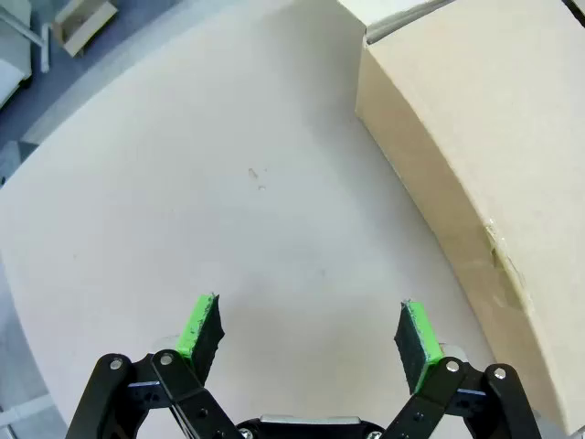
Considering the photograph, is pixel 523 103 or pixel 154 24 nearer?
pixel 523 103

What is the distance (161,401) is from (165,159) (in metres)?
0.213

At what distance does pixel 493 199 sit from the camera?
125 mm

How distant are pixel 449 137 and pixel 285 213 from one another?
138mm

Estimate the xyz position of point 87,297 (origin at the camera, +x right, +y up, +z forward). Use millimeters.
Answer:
(-192, -68, 262)

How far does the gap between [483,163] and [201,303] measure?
0.134m

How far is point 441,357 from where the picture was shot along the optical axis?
98mm

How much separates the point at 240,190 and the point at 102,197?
0.136 metres

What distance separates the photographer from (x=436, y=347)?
102 millimetres

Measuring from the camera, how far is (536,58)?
125 millimetres

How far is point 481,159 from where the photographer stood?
127 mm

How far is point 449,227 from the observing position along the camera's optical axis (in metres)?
0.181

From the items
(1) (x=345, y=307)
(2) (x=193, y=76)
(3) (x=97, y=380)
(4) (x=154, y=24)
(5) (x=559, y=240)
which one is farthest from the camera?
(4) (x=154, y=24)

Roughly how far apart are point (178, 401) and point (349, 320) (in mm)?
167

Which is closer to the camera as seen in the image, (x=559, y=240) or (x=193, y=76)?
(x=559, y=240)

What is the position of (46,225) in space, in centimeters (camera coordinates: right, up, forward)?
(-25.8, -0.1, 27.9)

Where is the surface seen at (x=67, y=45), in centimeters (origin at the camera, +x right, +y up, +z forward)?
(-126.3, 100.0, 134.9)

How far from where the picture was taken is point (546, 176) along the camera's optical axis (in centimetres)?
12.1

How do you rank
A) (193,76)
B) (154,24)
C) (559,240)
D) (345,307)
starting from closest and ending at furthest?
(559,240), (345,307), (193,76), (154,24)

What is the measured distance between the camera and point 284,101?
0.253 meters

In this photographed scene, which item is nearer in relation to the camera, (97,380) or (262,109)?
(97,380)

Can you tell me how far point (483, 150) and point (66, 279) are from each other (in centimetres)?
34.7

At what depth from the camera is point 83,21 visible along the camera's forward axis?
4.557ft
